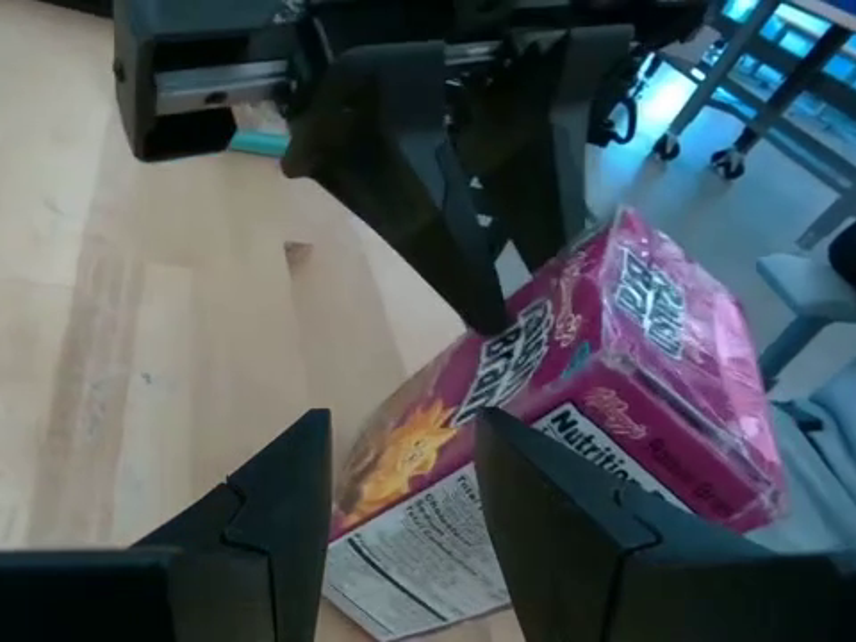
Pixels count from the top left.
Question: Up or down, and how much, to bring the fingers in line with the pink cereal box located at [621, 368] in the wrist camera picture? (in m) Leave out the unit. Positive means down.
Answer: -0.015

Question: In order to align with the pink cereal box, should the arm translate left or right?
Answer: right

